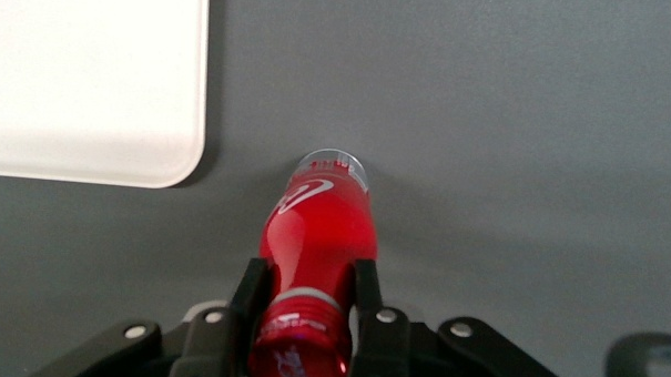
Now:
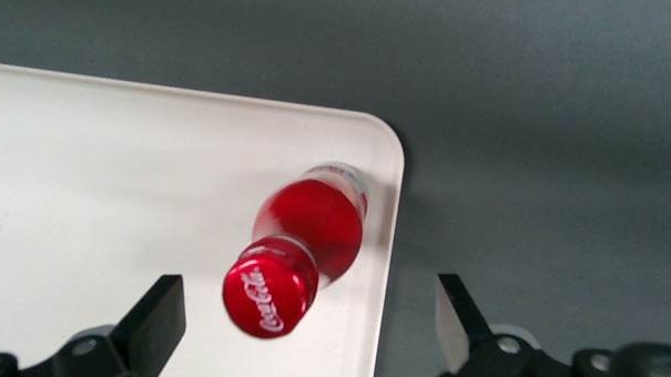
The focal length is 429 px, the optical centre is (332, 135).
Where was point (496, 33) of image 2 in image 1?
out of view
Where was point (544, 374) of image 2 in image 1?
on the gripper
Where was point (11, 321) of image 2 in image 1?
out of view
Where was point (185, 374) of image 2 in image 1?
[0, 97]
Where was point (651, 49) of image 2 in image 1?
out of view
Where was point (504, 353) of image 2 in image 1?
on the gripper
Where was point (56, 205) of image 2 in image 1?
out of view
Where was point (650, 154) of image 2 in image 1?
out of view
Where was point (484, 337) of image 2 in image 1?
on the gripper
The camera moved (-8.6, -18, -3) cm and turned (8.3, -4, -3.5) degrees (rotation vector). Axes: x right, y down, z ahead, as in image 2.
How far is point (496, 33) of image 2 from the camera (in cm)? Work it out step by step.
Match in image 1: out of view, so can't triangulate
Depth ≈ 30.5 cm
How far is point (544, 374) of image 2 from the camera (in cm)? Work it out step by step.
Match in image 1: it moves with the camera, so can't triangulate
Depth ≈ 9.2 cm
